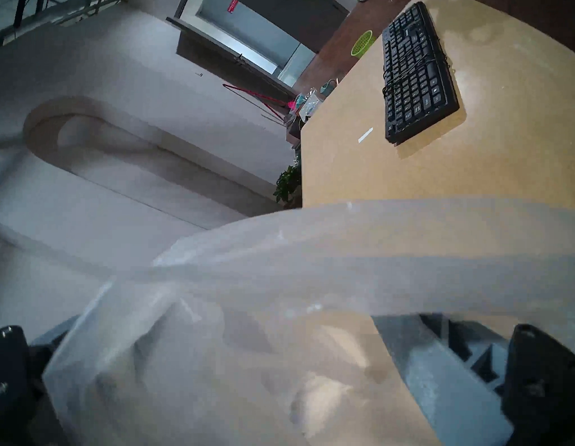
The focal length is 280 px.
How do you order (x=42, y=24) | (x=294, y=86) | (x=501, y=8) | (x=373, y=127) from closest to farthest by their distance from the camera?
(x=373, y=127) < (x=501, y=8) < (x=42, y=24) < (x=294, y=86)

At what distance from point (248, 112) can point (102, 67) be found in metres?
1.782

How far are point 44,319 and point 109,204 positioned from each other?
73.5 cm

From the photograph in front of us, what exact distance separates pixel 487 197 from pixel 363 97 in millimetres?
483

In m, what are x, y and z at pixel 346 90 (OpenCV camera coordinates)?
(0.181, -0.399, 0.807)

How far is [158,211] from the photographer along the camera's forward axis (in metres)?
1.724

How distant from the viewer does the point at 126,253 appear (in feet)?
4.775

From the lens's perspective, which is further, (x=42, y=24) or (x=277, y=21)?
(x=277, y=21)

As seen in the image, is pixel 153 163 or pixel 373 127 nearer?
pixel 373 127

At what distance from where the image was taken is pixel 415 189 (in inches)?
17.07

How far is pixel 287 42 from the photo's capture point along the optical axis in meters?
5.616

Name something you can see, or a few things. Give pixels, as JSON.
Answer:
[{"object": "wrapping", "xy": [270, 371]}]

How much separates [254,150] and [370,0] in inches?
97.38

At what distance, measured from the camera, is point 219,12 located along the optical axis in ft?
16.949

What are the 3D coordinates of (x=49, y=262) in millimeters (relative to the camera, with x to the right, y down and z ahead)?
(-1325, 226, 1323)

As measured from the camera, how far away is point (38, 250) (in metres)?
1.252

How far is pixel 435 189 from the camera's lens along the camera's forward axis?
401mm

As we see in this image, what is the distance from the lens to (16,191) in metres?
1.233
